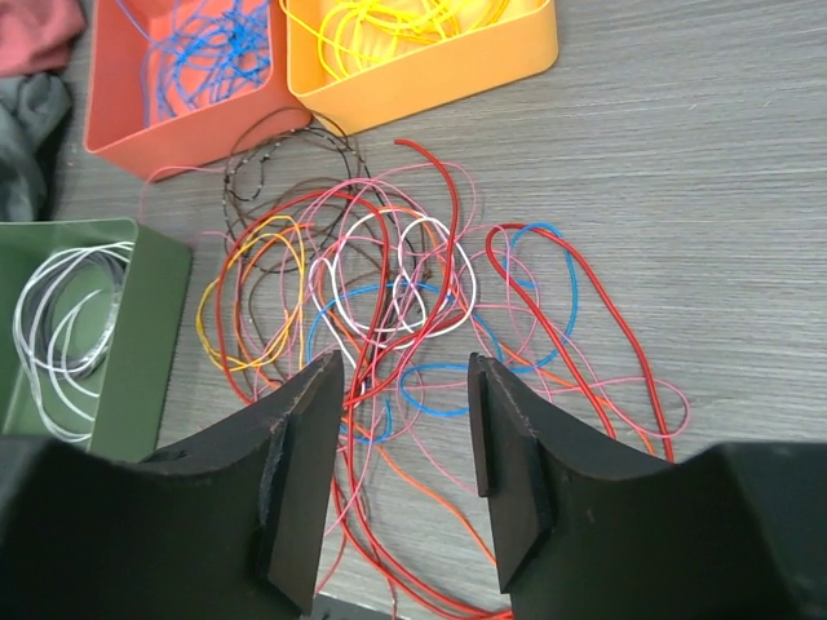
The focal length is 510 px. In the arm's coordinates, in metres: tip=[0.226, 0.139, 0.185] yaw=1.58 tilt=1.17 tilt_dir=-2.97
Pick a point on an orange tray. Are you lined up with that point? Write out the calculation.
Orange tray: pixel (116, 144)
Where the gripper would land, going straight down: (512, 410)
Error right in the image ≈ -0.287 m
Error up in the image ≈ 0.206 m
Image right, in the arm's axes = (cos(yaw), sin(yaw)) = (cos(1.58), sin(1.58)) = (-0.009, 1.000)
Image up, in the arm's axes = (-sin(yaw), cos(yaw)) = (-1.000, -0.009)
Move = error right × image right + error up × image up = -0.287 × (-0.009, 1.000) + 0.206 × (-1.000, -0.009) = (-0.203, -0.289) m
New position = tip + move = (0.226, 0.139) + (-0.203, -0.289) = (0.023, -0.150) m
Length of the move = √((-0.203)² + (-0.289)²) = 0.353 m
Lined up (within 0.02 m)? 0.353 ≥ 0.02, so no
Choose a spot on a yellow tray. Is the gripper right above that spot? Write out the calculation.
Yellow tray: pixel (427, 78)
Where the gripper would land, going straight down: (512, 410)
Error right in the image ≈ -0.039 m
Error up in the image ≈ 0.217 m
Image right, in the arm's axes = (cos(yaw), sin(yaw)) = (cos(1.58), sin(1.58)) = (-0.009, 1.000)
Image up, in the arm's axes = (-sin(yaw), cos(yaw)) = (-1.000, -0.009)
Move = error right × image right + error up × image up = -0.039 × (-0.009, 1.000) + 0.217 × (-1.000, -0.009) = (-0.217, -0.041) m
New position = tip + move = (0.226, 0.139) + (-0.217, -0.041) = (0.009, 0.098) m
Length of the move = √((-0.217)² + (-0.041)²) = 0.221 m
Lined up (within 0.02 m)? 0.221 ≥ 0.02, so no
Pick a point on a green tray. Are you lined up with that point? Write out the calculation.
Green tray: pixel (154, 323)
Where the gripper would land, going straight down: (512, 410)
Error right in the image ≈ -0.262 m
Error up in the image ≈ 0.067 m
Image right, in the arm's axes = (cos(yaw), sin(yaw)) = (cos(1.58), sin(1.58)) = (-0.009, 1.000)
Image up, in the arm's axes = (-sin(yaw), cos(yaw)) = (-1.000, -0.009)
Move = error right × image right + error up × image up = -0.262 × (-0.009, 1.000) + 0.067 × (-1.000, -0.009) = (-0.065, -0.263) m
New position = tip + move = (0.226, 0.139) + (-0.065, -0.263) = (0.161, -0.124) m
Length of the move = √((-0.065)² + (-0.263)²) = 0.271 m
Lined up (within 0.02 m)? 0.271 ≥ 0.02, so no
